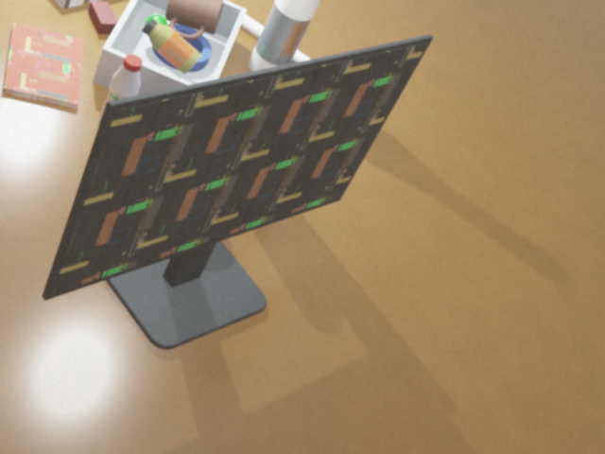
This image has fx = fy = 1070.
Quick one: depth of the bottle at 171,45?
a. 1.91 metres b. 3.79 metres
a.
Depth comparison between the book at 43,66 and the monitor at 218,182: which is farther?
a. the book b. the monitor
a.
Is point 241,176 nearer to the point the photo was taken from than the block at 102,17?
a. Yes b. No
a.
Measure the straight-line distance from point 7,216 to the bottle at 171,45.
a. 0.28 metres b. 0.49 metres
b.
